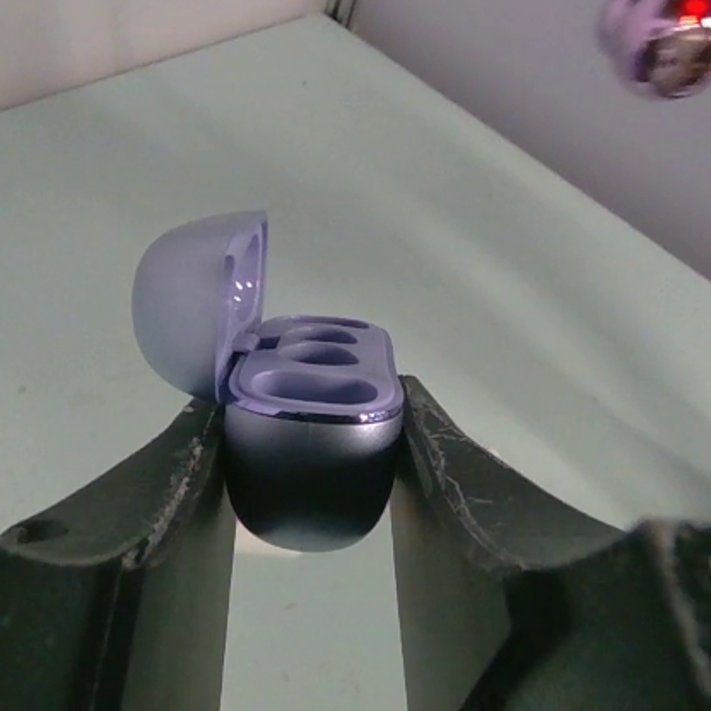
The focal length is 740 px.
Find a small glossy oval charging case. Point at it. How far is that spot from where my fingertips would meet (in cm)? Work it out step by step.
Where the fingertips would meet: pixel (320, 396), depth ≈ 14.9 cm
Small glossy oval charging case: pixel (294, 370), depth ≈ 11.3 cm
Ahead = object depth − fingertip depth = 11.3 − 14.9 = -3.6 cm
Right of the fingertips ≈ -0.3 cm
Down from the fingertips ≈ -0.9 cm
Total distance = √(ahead² + right² + down²) = √((-3.6)² + (-0.3)² + (-0.9)²) = 3.7 cm
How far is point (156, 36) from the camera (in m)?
0.726
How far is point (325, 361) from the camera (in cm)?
12.3
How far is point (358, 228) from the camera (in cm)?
65.1
